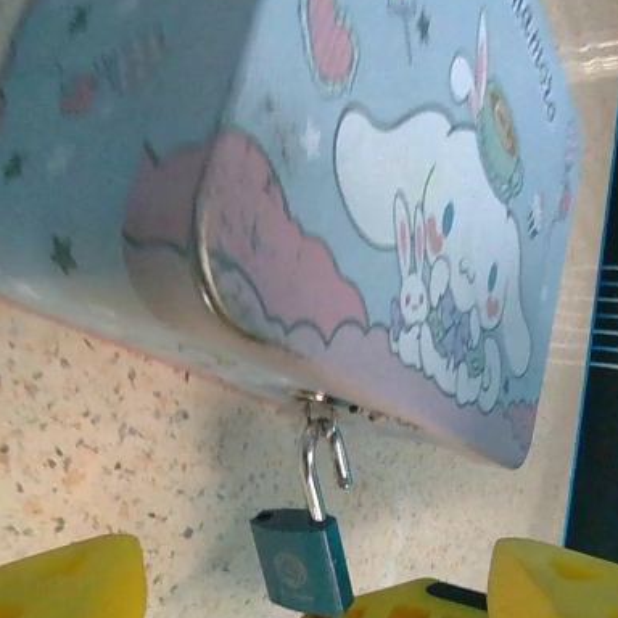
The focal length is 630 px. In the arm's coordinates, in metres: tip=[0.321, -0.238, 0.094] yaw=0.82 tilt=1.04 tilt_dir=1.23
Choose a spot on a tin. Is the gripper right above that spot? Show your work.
Tin: pixel (276, 163)
Spot straight below the gripper: (4, 468)
Error right in the picture ≈ -0.001 m
Error up in the picture ≈ 0.059 m
Picture right, in the arm's axes = (cos(yaw), sin(yaw)) = (cos(0.82), sin(0.82)) = (0.682, 0.731)
Picture up, in the arm's axes = (-sin(yaw), cos(yaw)) = (-0.731, 0.682)
Move = error right × picture right + error up × picture up = -0.001 × (0.682, 0.731) + 0.059 × (-0.731, 0.682) = (-0.044, 0.040) m
Target = tip + move = (0.321, -0.238) + (-0.044, 0.040) = (0.277, -0.198) m
Distance to move = √((-0.044)² + 0.040²) = 0.059 m
Lined up (within 0.02 m)? 0.059 ≥ 0.02, so no
